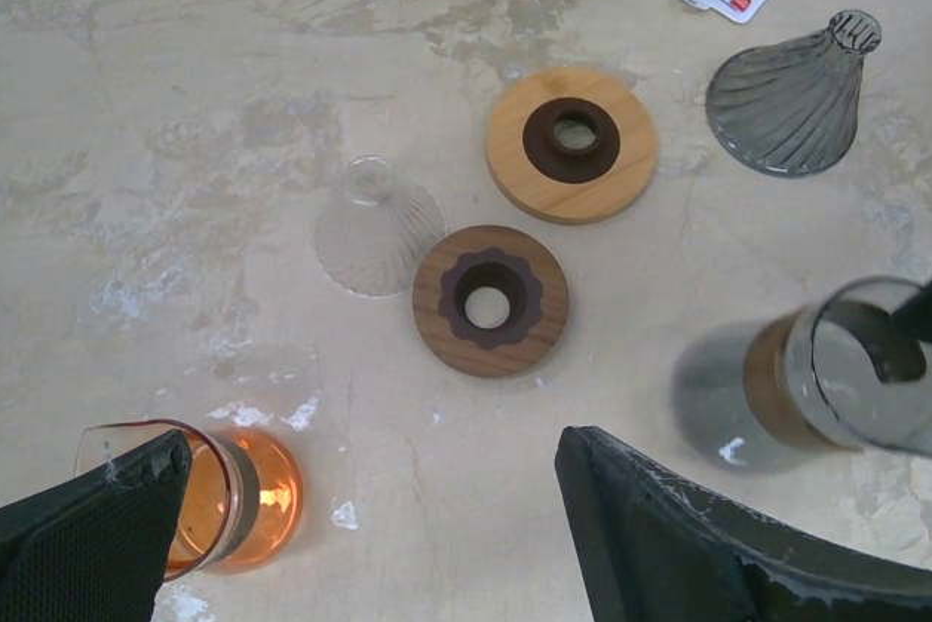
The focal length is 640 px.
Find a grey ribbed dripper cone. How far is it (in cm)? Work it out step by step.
Position in the image: (782, 94)
Edges: (782, 43), (830, 165)
Size in pixels = √((830 - 782)² + (165 - 43)²) = 131 px
Physical size ≈ 9.3 cm
Depth = focal length · physical size / size in pixels = 640 · 9.3 / 131 = 45.4 cm
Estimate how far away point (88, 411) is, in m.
0.421
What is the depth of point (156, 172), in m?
0.462
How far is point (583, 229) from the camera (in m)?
0.446
